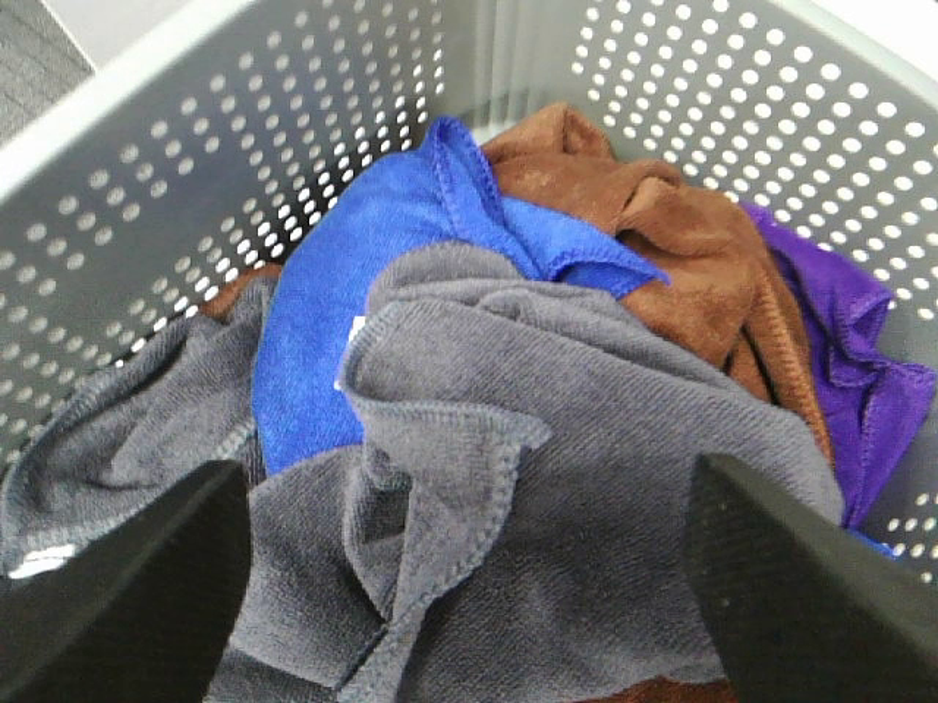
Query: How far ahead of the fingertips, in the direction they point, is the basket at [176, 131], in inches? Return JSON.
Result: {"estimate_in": 4.1}
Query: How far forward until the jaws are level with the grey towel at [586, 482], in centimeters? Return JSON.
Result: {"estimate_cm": 6.2}
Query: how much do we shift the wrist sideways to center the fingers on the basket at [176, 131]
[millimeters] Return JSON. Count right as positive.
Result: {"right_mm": -77}
